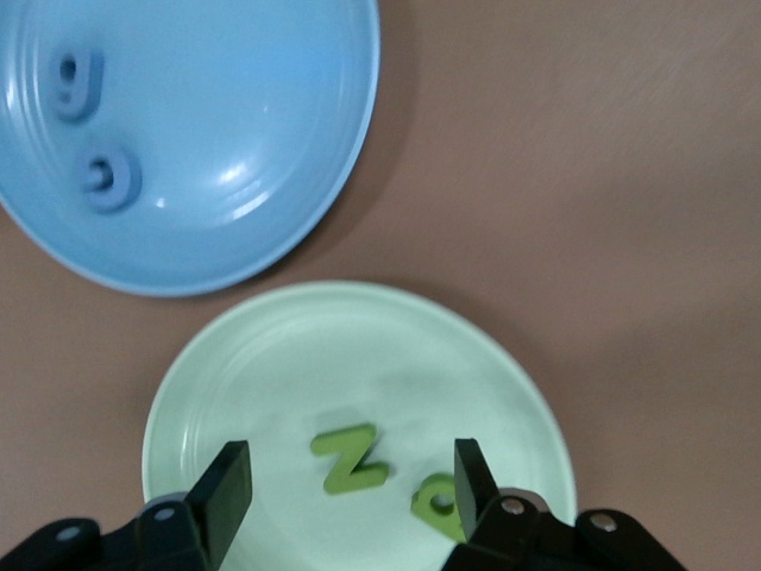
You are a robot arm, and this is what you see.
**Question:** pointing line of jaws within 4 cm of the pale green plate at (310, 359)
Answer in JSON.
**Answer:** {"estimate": true}

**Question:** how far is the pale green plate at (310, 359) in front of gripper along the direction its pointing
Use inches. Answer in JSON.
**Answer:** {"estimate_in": 2.5}

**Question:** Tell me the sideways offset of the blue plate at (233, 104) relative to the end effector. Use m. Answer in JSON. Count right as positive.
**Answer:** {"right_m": -0.059}

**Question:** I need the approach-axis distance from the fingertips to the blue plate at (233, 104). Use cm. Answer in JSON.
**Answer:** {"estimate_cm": 6.9}

